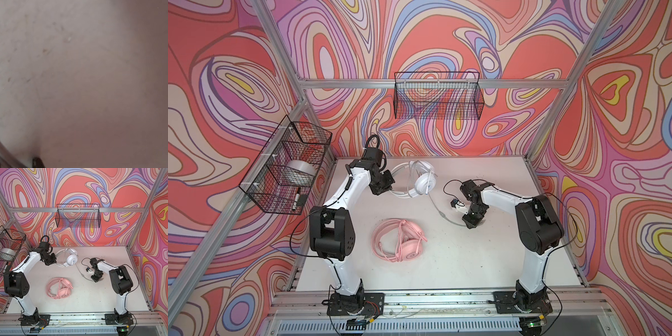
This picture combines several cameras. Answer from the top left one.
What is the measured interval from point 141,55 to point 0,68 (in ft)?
0.185

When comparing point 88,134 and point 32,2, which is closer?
point 32,2

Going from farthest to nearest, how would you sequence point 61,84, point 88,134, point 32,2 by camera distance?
point 88,134
point 61,84
point 32,2

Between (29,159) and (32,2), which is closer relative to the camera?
(32,2)

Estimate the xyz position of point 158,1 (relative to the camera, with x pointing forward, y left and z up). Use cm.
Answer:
(7.0, -2.4, 2.7)

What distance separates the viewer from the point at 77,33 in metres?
0.065

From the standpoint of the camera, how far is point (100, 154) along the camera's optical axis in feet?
0.346

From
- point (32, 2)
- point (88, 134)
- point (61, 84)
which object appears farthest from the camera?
point (88, 134)

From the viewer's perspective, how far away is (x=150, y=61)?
0.270ft

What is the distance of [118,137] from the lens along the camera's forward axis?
102 millimetres

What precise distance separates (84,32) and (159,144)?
0.077 metres

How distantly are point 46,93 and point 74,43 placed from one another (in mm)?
23

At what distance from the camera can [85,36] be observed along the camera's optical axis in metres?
0.067

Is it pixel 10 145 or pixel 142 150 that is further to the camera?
pixel 142 150

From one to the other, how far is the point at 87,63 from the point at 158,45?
0.027m

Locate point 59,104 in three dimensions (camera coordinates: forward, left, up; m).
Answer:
(0.079, 0.011, -0.009)

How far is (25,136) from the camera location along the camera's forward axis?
0.083 metres

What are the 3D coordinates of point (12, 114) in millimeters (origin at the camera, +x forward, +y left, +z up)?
(73, 32, -14)

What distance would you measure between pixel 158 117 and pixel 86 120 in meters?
0.035

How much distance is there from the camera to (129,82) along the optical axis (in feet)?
0.278

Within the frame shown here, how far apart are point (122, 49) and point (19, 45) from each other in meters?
0.040

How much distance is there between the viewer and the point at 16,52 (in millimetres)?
60

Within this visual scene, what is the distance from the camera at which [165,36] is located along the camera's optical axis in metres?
0.078
